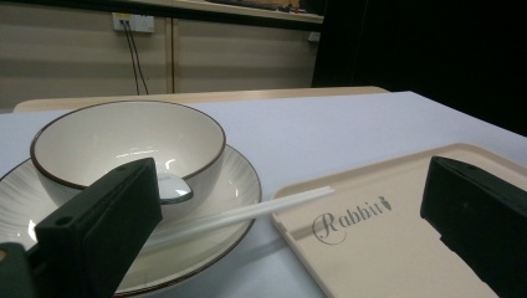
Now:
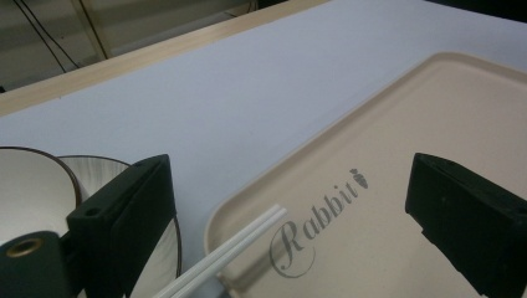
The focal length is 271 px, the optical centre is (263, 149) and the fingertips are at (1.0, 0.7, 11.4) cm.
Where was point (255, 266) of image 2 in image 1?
[301, 230]
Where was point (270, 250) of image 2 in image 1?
[313, 225]
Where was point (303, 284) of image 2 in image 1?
[335, 250]
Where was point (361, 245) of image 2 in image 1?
[381, 240]
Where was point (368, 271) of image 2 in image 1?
[385, 256]
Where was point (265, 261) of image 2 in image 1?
[308, 229]
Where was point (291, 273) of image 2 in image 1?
[327, 241]
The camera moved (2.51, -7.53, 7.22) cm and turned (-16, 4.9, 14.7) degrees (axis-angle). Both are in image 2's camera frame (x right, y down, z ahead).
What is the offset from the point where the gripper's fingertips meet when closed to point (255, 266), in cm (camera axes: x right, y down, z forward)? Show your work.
In image 1: (301, 230)
Lens distortion: small
Without the rotation = (301, 230) rotated by (16, -4.9, -14.7) degrees = (286, 144)
Shift in y = 144 - 266 = -122 px
Pixels from centre = 144 - 149 = -5 px
Depth = (focal length * move down - pixels from centre * move ahead) / shift = (271 * (-7.53) - (-5) * 7.22) / (-122) = (-2040.63 - (-36.1)) / (-122) = -2004.53 / (-122) = 16.4 cm
Right of the camera = (x - centre x) * depth / focal length = (255 - 263) * 16.4 / 271 = -0.5 cm
Down from the camera = (y - centre y) * depth / focal length = (266 - 149) * 16.4 / 271 = 7.1 cm
Offset = (right, down, depth) - fingertips = (-0.5, 7.1, 16.4) - (1.0, 0.7, 11.4) = (-1.5, 6.4, 5.0) cm
Would the fingertips close on that exact spot? no
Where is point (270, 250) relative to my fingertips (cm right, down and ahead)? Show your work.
In image 1: (313, 225)
Lens distortion: small
Without the rotation = (313, 225) rotated by (16, -4.9, -14.7) degrees = (296, 136)
Shift in y = 136 - 250 = -114 px
Pixels from centre = 136 - 149 = -13 px
Depth = (focal length * move down - pixels from centre * move ahead) / shift = (271 * (-7.53) - (-13) * 7.22) / (-114) = (-2040.63 - (-93.86)) / (-114) = -1946.77 / (-114) = 17.1 cm
Right of the camera = (x - centre x) * depth / focal length = (270 - 263) * 17.1 / 271 = 0.4 cm
Down from the camera = (y - centre y) * depth / focal length = (250 - 149) * 17.1 / 271 = 6.4 cm
Offset = (right, down, depth) - fingertips = (0.4, 6.4, 17.1) - (1.0, 0.7, 11.4) = (-0.6, 5.7, 5.7) cm
Would the fingertips close on that exact spot? no
